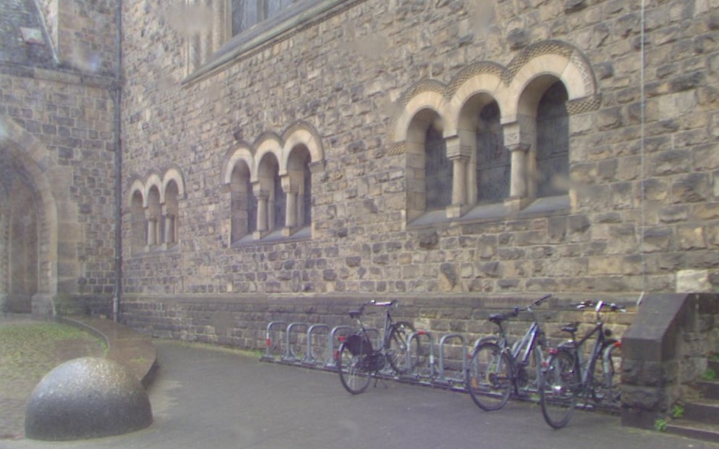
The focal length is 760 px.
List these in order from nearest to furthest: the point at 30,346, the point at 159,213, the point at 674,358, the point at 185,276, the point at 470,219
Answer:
1. the point at 674,358
2. the point at 470,219
3. the point at 30,346
4. the point at 185,276
5. the point at 159,213

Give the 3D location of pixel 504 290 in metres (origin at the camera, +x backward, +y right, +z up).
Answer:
(-10.03, 1.86, -0.84)

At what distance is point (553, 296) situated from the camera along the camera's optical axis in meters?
9.13

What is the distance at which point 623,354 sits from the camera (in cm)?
720

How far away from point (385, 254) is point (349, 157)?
1804mm

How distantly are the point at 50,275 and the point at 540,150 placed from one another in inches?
567

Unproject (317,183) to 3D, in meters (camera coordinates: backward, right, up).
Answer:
(-13.36, -0.76, 0.68)

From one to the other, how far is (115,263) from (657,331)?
15970 mm

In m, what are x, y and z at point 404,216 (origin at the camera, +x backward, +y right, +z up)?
(-11.60, 0.65, 0.10)

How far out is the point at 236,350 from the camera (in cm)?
1492

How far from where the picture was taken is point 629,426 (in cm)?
722

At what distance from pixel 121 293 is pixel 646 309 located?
51.5ft

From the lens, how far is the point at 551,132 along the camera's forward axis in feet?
33.4

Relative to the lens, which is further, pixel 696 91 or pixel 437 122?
pixel 437 122

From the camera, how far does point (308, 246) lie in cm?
1347

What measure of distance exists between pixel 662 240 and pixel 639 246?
30 cm

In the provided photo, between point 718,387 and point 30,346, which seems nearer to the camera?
point 718,387

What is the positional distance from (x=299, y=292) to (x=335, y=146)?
8.60 ft

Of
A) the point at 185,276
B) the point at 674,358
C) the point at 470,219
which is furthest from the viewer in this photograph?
the point at 185,276

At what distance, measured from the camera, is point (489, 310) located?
1007 centimetres

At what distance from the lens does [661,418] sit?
6943 millimetres

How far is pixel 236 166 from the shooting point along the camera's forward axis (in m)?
15.7

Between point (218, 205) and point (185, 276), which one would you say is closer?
point (218, 205)
